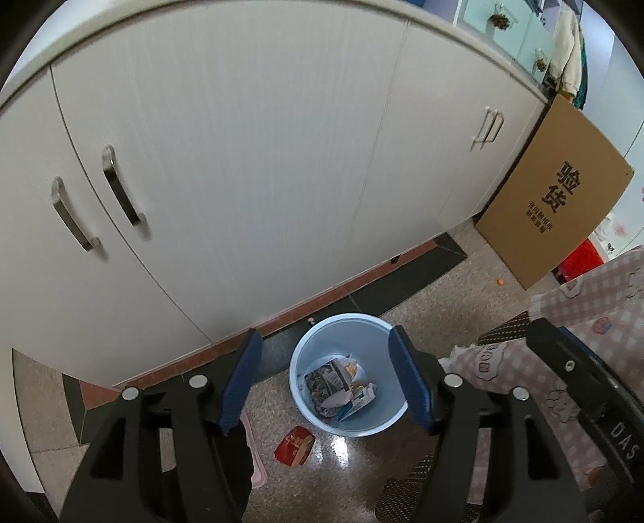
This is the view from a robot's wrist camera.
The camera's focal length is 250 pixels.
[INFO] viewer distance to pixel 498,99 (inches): 14.5
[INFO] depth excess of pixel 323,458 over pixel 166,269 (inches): 8.4
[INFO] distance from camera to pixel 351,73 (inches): 8.6
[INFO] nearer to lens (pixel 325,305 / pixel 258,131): pixel 258,131
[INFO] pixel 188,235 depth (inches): 11.6
